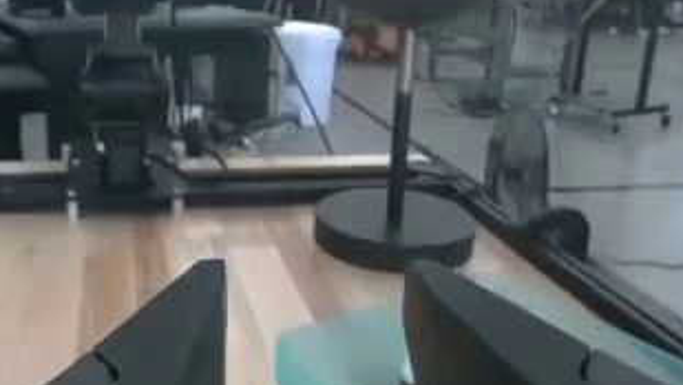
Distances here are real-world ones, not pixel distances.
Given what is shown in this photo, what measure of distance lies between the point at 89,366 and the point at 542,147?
2.856 m

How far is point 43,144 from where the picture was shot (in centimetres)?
107.9

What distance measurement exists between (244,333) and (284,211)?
0.257 meters

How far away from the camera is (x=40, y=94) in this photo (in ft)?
3.417

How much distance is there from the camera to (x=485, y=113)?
4.827 metres

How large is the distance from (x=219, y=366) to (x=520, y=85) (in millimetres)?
5267

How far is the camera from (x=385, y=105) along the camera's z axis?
4.812 metres

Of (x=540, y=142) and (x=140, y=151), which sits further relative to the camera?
(x=540, y=142)

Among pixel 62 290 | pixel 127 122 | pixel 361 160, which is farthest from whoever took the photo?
pixel 361 160

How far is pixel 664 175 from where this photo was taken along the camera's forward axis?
3.952m

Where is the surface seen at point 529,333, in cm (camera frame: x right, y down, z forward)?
(2.0, 1.5, 8.3)

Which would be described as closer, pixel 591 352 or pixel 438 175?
pixel 591 352

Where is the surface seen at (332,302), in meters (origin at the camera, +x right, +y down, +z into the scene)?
(-0.009, 0.087, 0.586)

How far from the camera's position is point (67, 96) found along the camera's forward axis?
106.4 cm

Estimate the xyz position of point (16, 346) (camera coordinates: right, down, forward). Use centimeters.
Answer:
(-22.5, 10.7, 47.6)

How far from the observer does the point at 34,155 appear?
108.1 centimetres

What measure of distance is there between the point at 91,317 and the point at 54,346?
44mm

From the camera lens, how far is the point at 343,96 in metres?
4.943

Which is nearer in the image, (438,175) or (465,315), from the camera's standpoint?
(465,315)

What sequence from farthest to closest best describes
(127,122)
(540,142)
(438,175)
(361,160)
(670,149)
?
(670,149) > (540,142) > (361,160) > (438,175) > (127,122)

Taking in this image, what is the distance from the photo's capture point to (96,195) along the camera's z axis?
0.705 m

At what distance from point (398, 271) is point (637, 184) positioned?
343.1cm

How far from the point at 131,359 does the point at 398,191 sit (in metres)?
0.626
